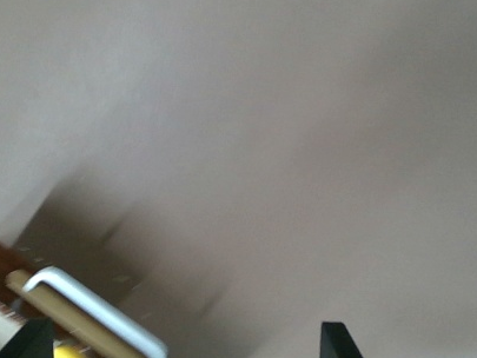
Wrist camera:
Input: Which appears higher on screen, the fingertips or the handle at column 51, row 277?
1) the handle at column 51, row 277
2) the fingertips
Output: 1) the handle at column 51, row 277
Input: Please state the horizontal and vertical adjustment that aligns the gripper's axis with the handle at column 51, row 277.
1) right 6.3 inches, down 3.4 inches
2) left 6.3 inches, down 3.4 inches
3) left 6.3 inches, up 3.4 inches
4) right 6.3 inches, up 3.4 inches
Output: 2) left 6.3 inches, down 3.4 inches
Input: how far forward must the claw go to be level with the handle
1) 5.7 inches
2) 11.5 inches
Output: 2) 11.5 inches
